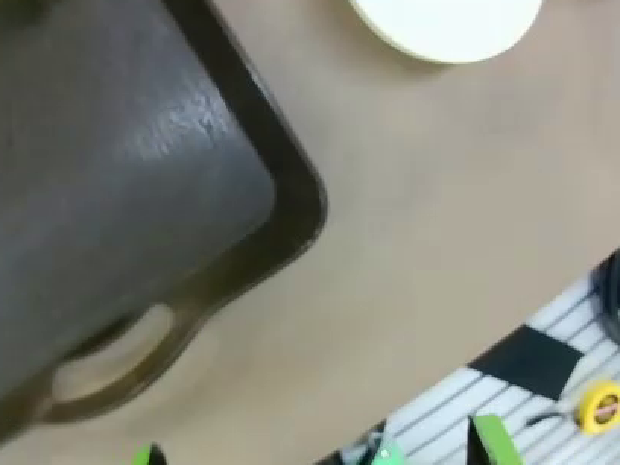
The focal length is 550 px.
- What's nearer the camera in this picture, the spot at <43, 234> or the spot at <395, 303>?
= spot at <43, 234>
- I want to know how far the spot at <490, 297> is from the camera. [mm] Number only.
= 331
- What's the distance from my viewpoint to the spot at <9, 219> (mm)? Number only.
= 253
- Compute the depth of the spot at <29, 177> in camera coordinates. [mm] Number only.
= 251
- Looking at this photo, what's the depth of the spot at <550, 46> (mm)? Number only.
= 300
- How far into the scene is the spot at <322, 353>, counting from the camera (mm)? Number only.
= 323
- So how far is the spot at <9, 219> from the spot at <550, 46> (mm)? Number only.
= 321
